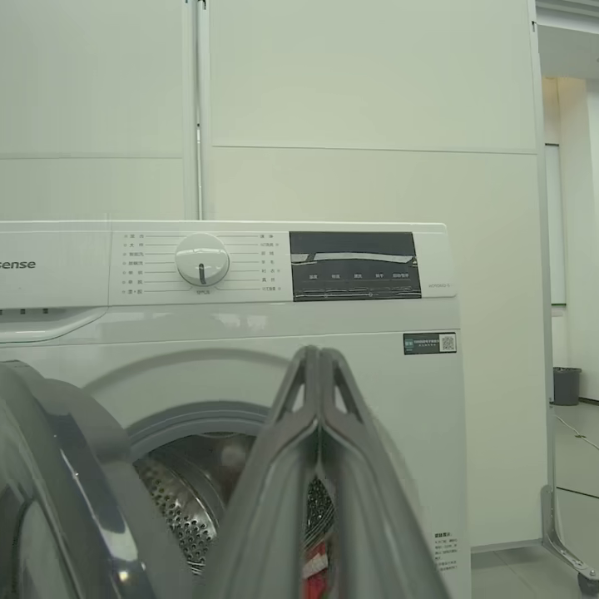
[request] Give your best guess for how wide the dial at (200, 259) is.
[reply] 5.0 centimetres
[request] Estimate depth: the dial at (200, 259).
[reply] 38.9 centimetres
